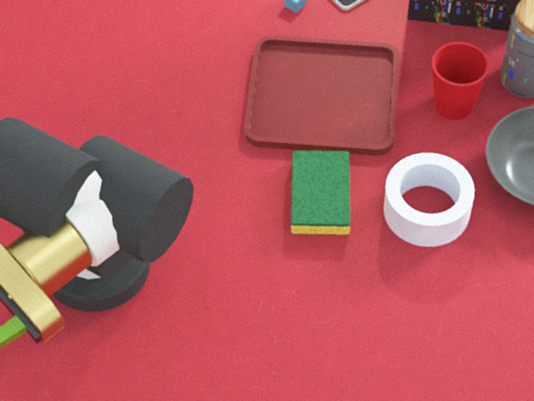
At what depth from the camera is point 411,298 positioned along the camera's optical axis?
1.61 m

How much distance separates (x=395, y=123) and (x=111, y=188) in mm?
513

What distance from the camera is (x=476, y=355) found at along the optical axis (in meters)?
1.56

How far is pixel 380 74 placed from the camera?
5.911ft

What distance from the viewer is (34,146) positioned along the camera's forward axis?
1.37 m

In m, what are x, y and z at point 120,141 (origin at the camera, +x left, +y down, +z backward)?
(0.193, -0.077, -1.748)

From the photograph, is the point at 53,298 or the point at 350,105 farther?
the point at 350,105

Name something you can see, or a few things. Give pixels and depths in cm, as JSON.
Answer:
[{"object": "cup", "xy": [460, 71], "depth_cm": 175.8}, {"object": "tray", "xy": [323, 95], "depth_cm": 178.3}]

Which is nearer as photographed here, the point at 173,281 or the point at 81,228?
the point at 81,228

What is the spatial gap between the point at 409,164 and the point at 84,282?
42.8 cm

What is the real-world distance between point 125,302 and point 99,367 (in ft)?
0.29

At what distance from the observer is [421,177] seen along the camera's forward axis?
168.6 cm

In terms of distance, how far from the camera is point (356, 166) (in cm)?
172.0

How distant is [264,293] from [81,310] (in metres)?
0.22

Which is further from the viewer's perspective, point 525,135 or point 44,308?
point 525,135

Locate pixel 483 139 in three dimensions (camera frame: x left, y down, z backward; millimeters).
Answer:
(-284, -80, -1742)

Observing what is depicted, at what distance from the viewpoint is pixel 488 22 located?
183.7cm

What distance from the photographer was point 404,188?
1686mm
